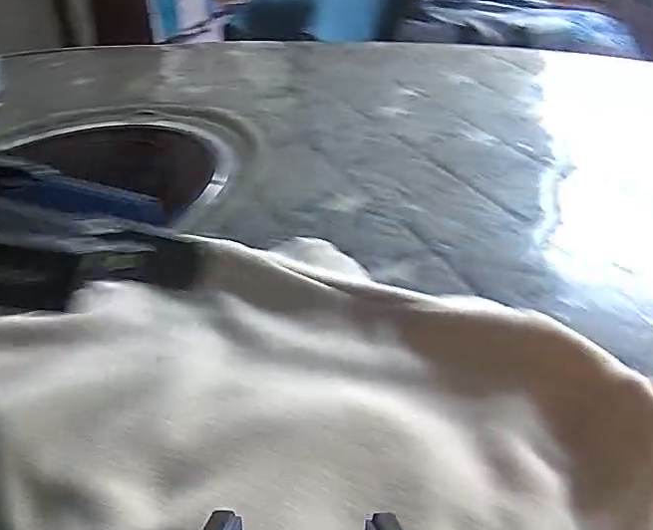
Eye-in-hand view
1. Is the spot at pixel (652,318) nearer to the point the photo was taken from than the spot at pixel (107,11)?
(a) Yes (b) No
a
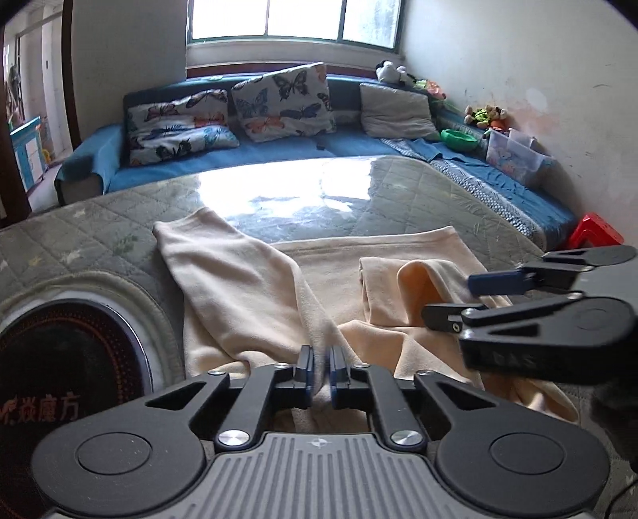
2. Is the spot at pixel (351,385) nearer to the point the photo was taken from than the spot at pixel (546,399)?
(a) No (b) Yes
b
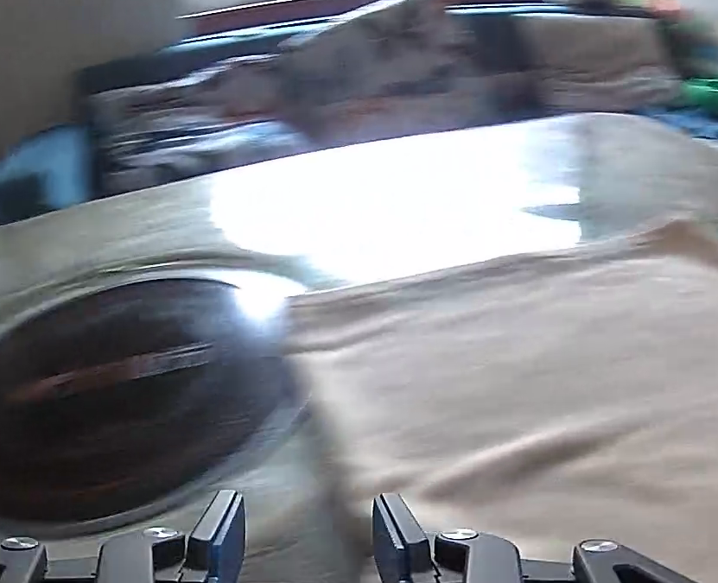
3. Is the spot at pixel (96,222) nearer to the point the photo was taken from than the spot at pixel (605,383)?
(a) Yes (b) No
b
